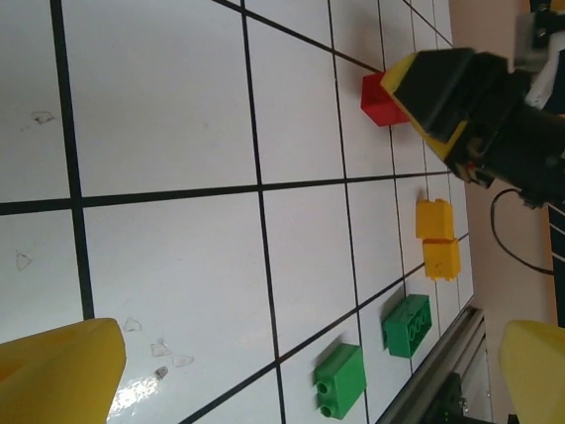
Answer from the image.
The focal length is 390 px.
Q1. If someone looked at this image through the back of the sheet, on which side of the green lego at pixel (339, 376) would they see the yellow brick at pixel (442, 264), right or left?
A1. Left.

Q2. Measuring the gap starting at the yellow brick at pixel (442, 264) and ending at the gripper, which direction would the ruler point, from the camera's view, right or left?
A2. Left.

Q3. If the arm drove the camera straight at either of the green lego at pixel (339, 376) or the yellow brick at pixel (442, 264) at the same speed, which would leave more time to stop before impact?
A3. The yellow brick.

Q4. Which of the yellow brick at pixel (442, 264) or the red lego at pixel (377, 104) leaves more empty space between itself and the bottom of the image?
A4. The red lego.

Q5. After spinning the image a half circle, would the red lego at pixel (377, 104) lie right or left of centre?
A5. Left.

